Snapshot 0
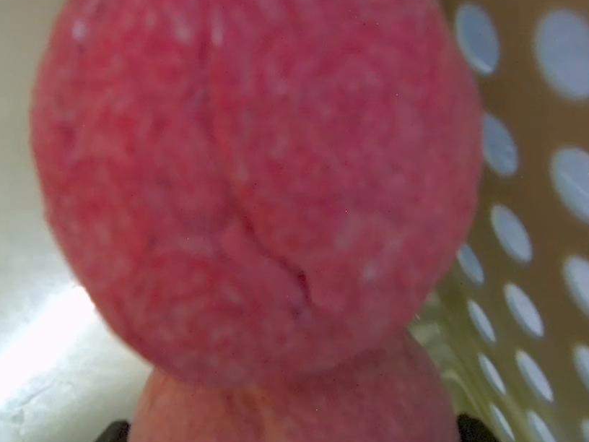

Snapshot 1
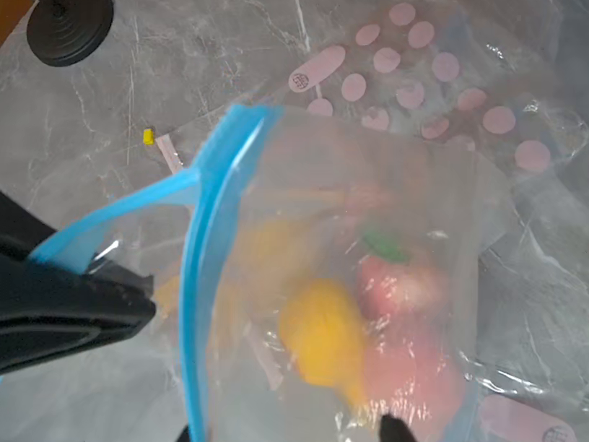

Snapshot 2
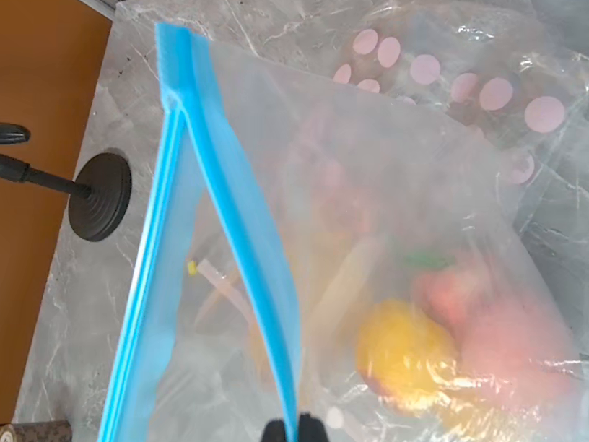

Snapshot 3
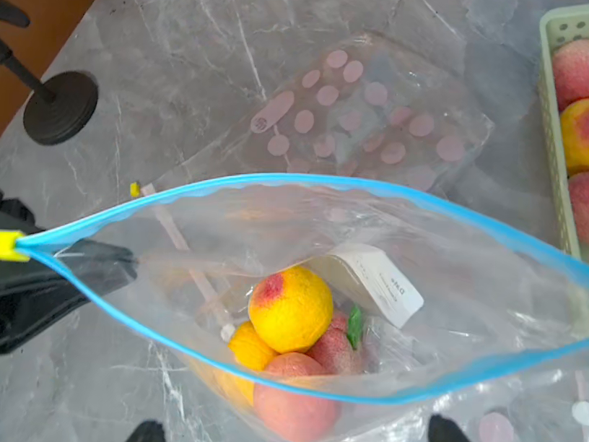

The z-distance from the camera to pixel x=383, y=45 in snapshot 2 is 45.3cm.
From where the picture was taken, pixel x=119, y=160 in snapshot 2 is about 64.9cm away.
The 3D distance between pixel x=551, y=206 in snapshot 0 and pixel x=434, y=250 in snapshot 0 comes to 2.1cm.
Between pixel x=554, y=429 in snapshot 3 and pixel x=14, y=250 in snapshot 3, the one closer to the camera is pixel x=14, y=250 in snapshot 3.
